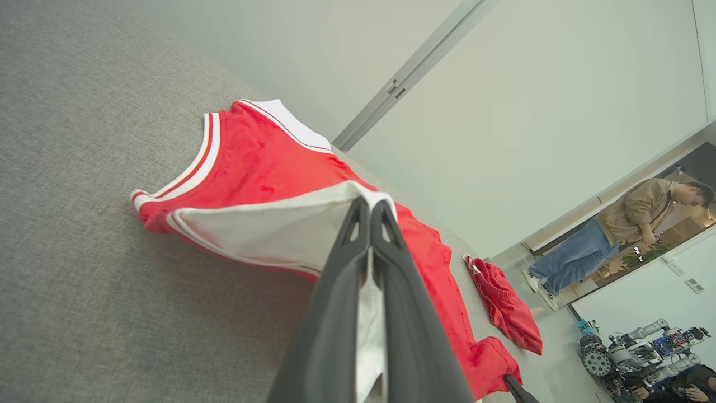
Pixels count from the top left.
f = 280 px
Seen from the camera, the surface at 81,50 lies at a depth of 0.219 m.
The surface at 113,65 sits 0.234 m from the camera.
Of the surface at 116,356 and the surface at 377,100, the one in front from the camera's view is the surface at 116,356.
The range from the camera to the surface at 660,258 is 2.631 m.
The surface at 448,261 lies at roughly 0.467 m from the camera.
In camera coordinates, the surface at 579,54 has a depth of 0.738 m.
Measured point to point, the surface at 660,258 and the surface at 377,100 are 3.673 m apart.
